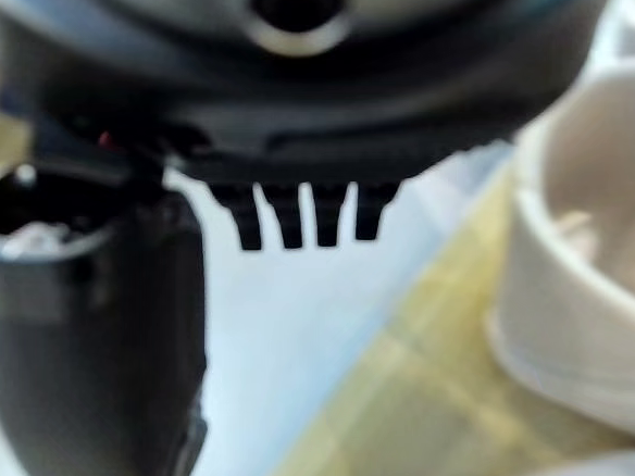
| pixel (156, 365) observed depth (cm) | 7.4 |
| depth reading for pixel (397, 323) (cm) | 23.9 |
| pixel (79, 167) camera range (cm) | 6.0 |
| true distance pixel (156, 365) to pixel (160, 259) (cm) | 2.5 |
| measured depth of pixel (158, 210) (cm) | 6.6 |
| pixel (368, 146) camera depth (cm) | 5.9 |
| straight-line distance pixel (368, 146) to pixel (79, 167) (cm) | 5.2 |
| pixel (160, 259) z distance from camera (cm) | 7.0 |
